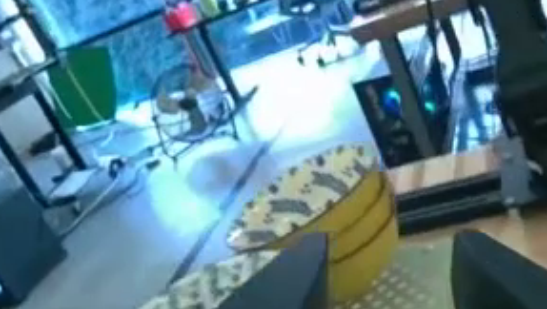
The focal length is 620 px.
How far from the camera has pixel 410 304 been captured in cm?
40.7

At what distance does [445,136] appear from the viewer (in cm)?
235.2

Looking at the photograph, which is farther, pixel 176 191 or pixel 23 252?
pixel 176 191

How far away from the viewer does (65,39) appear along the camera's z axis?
5.110 m

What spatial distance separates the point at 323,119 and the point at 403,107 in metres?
1.836

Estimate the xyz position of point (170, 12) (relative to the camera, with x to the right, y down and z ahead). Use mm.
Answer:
(-697, -979, 4351)

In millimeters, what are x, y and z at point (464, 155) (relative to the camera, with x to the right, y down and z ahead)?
(268, 1, 844)

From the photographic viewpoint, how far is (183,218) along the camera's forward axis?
348.5 centimetres

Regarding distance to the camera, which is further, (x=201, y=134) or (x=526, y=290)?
(x=201, y=134)

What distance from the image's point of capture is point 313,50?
4500mm

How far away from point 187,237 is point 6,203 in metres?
1.101

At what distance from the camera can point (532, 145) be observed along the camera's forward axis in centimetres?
65.5

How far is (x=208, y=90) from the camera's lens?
4.503 meters

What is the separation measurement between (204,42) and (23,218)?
168.2cm

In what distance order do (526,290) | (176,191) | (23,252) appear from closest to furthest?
1. (526,290)
2. (23,252)
3. (176,191)

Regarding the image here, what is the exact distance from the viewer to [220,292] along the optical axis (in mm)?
394

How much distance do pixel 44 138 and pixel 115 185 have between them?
669 mm

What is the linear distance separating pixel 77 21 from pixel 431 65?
10.726ft

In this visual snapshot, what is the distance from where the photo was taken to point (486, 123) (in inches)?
94.11

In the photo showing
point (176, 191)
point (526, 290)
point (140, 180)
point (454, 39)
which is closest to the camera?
point (526, 290)

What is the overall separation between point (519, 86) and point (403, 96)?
4.724 ft

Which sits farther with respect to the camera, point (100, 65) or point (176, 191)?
point (100, 65)

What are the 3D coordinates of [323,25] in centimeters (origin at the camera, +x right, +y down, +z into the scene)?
(35.1, -89.0, 426.7)
